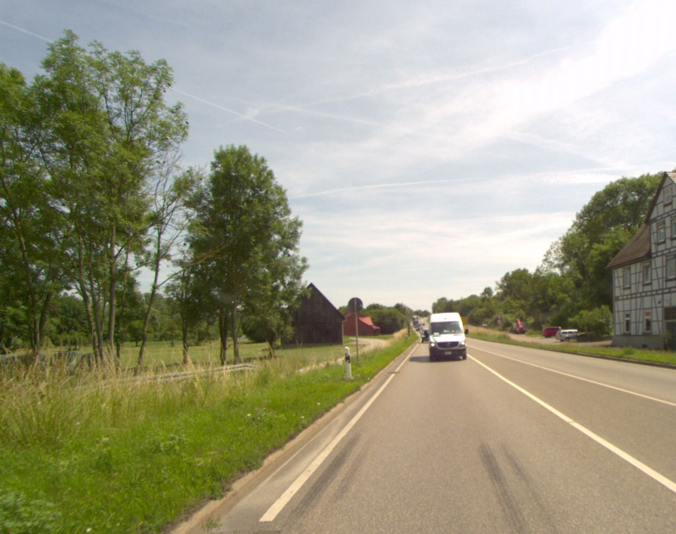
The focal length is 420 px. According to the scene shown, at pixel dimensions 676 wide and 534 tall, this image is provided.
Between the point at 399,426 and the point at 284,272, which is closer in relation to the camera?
the point at 399,426

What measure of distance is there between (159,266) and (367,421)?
15.7 metres

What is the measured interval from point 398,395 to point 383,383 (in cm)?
274

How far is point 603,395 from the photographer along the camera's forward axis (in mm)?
8403

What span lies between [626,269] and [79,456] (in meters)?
42.2

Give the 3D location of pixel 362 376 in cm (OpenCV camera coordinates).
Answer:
(79, 336, 1275)

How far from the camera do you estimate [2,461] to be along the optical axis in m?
4.86

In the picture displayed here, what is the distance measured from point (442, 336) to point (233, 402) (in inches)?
594

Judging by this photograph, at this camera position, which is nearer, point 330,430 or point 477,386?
point 330,430

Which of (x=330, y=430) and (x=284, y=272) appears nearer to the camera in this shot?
(x=330, y=430)

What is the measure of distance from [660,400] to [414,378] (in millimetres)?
8332

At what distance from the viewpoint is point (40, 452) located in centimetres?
514

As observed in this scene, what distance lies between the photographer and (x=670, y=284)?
2876 cm

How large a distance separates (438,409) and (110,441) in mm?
5712

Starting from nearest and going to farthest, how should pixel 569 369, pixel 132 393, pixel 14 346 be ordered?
pixel 132 393 → pixel 569 369 → pixel 14 346

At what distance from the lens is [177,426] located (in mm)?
6991

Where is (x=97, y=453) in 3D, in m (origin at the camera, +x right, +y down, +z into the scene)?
(-2.82, 2.29, 5.54)

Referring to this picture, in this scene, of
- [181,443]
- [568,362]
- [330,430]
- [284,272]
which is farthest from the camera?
[284,272]

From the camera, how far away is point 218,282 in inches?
1139

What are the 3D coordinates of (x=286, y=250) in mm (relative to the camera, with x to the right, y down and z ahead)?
(-2834, -865, 27980)

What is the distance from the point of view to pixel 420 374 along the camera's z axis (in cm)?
1583

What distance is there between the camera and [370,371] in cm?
1570

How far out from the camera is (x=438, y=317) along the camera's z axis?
2342 centimetres
